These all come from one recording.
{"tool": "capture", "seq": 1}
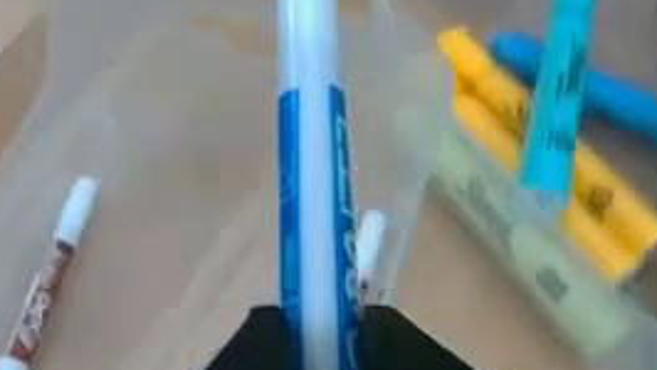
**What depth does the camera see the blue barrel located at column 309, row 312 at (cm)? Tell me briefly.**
10.3 centimetres or so.

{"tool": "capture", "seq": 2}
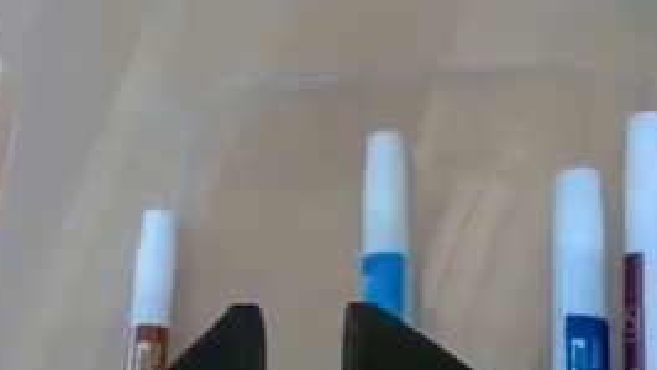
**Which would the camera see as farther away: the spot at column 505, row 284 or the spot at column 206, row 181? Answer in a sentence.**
The spot at column 206, row 181 is further away.

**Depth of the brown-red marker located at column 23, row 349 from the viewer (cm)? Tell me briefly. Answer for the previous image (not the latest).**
About 27.2 centimetres from the camera.

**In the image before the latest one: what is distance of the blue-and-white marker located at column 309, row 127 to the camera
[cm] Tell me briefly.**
Estimated at 11.4 centimetres.

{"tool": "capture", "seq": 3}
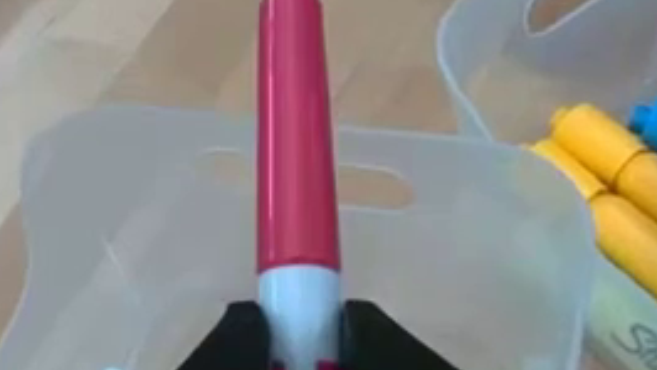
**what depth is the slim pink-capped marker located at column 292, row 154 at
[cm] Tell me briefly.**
11.3 centimetres from the camera.

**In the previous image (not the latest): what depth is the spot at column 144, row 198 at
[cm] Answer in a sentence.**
Its depth is about 21.9 centimetres.

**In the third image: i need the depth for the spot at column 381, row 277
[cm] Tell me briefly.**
25.3 centimetres or so.

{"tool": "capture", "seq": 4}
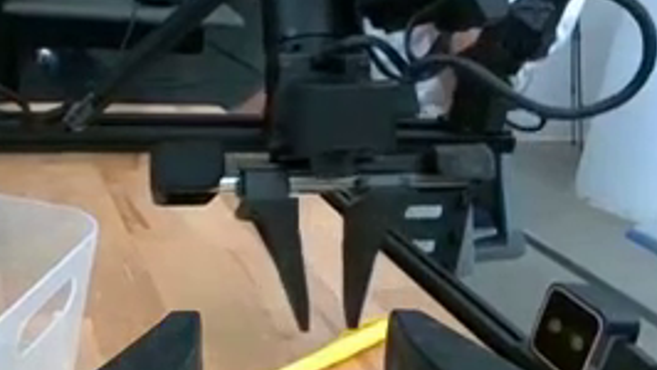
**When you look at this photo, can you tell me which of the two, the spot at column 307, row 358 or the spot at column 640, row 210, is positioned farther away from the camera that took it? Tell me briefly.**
The spot at column 640, row 210, by depth.

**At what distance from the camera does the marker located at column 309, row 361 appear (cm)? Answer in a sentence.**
It's roughly 44.5 centimetres from the lens.

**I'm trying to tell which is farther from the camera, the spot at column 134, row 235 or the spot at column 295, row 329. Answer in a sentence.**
The spot at column 134, row 235 sits farther back.

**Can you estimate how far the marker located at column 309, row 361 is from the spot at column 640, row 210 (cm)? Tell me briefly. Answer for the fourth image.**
Looks like 272.2 centimetres.

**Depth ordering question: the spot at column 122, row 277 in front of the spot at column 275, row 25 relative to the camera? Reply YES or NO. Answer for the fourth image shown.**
NO

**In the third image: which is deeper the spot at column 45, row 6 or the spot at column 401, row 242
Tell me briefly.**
Probably the spot at column 45, row 6.

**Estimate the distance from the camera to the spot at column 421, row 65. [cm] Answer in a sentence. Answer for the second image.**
It's about 20.6 centimetres away.

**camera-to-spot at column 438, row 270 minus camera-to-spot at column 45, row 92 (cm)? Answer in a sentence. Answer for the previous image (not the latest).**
That's about -9.0 centimetres.

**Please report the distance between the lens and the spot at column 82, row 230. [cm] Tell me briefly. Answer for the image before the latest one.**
22.4 centimetres from the camera.

